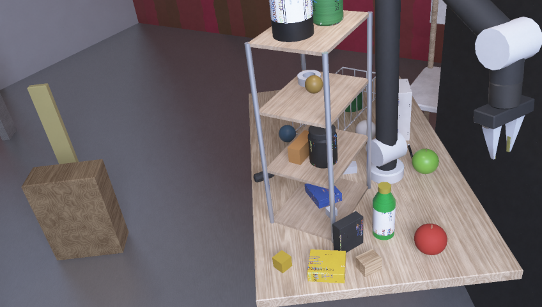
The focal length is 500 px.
| point-to-point distance the box at x=348, y=232–the ball at x=314, y=84 | 0.36 metres |
| the box at x=348, y=232 distance from lens | 1.16 metres |
| nearer item, the spot at pixel x=372, y=130 vs the ball at x=314, y=84 | the ball at x=314, y=84 |
| camera range gap the spot at pixel x=348, y=125 over the spot at pixel x=317, y=208 | 0.33 metres |
| the spot at pixel x=317, y=208 to the spot at pixel x=394, y=66 dist | 0.42 metres |
